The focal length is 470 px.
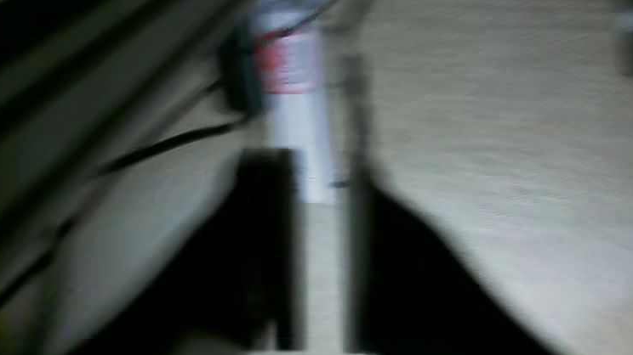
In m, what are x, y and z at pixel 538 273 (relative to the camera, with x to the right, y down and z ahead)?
(0.354, 0.155, 0.734)

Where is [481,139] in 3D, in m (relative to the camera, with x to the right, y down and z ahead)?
(0.227, -0.051, 0.645)

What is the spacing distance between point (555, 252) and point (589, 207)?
0.091m

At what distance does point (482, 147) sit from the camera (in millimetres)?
650

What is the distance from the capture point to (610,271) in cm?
70.2

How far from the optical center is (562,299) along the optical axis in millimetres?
747

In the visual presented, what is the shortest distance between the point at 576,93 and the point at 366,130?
27.0cm

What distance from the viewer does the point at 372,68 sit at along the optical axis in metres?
0.629

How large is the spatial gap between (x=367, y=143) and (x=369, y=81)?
3.72 inches

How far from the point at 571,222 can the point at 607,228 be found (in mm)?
49

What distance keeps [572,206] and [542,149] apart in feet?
0.352

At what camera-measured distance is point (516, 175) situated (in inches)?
25.98

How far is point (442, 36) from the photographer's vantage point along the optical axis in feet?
1.940

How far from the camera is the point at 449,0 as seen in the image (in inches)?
22.38

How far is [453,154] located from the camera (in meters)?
0.664

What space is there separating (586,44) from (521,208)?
23.7 cm

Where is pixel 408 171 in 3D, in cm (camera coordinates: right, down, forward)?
(13.7, -0.7, 69.5)

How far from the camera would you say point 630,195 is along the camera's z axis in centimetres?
63.7
